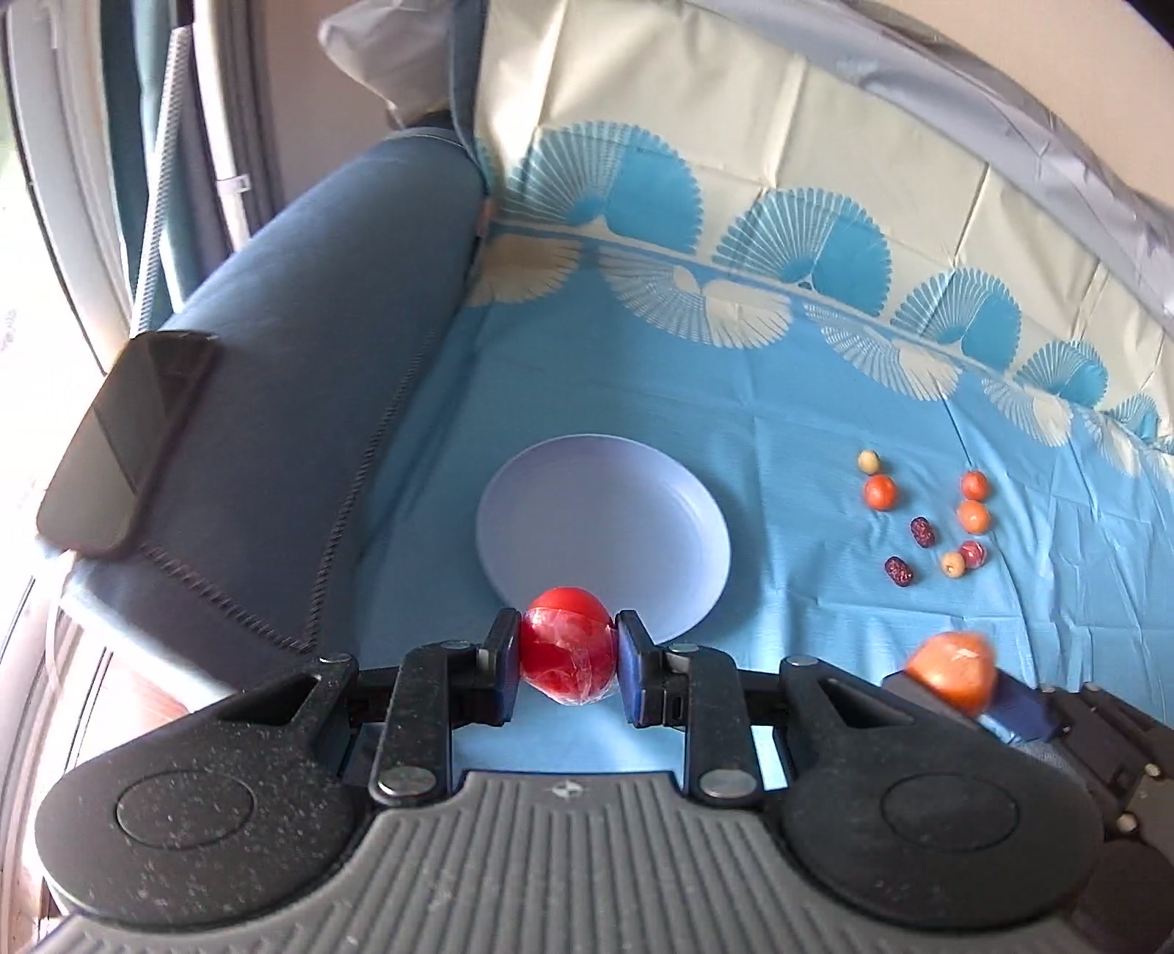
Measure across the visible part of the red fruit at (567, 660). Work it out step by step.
Physical size ≈ 3.0 cm
Edge pixels: (567, 587), (567, 704)
Apparent size = 704 - 587 = 117 px
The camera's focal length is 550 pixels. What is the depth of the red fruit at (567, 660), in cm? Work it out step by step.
Distance from the camera = focal length × physical size / apparent size = 550 × 3.0 / 117 = 14.1 cm
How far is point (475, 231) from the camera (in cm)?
61.1
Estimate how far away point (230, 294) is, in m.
0.324
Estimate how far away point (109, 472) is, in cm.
21.5
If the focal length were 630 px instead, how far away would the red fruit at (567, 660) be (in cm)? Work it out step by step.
Distance from the camera = focal length × physical size / apparent size = 630 × 3.0 / 117 = 16.2 cm
